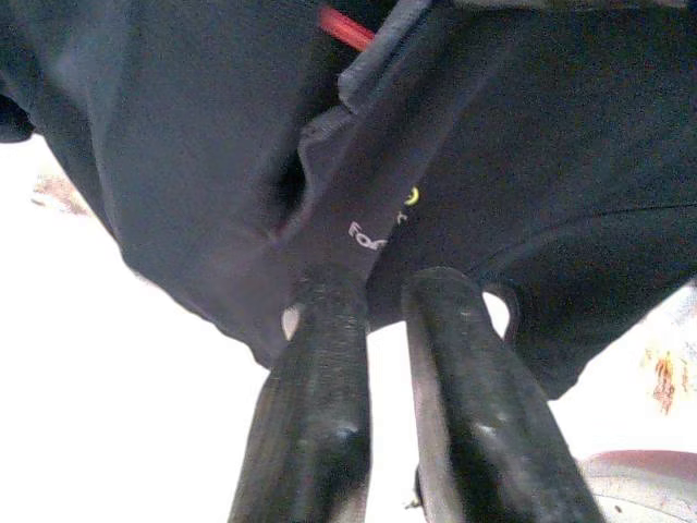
Of point (477,362) and point (141,438), the one sitting further away is point (141,438).
From the viewpoint of this photo, point (431,312) is 7.7 cm away.
Measured from the camera, point (352,300) is 8.0 cm away.
Looking through the camera, point (513,385) is about 6.1 cm away.
Point (518,426) sits 5.7 cm from the camera.
